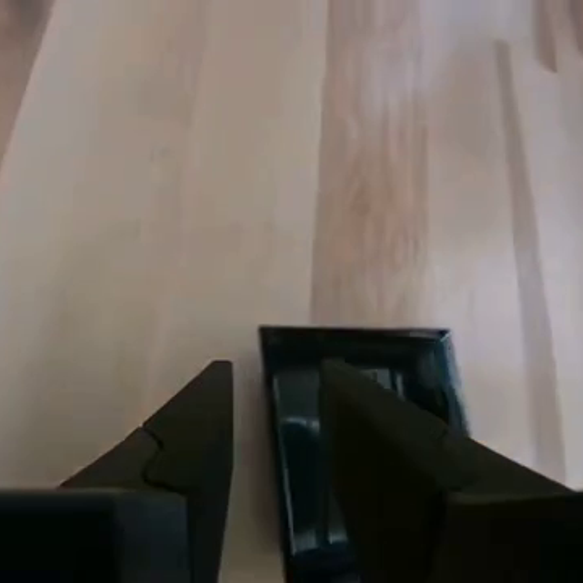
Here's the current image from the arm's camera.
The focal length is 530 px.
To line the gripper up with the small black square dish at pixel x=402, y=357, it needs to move 1.4in right.
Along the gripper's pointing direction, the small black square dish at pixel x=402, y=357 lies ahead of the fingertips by 1.1in.
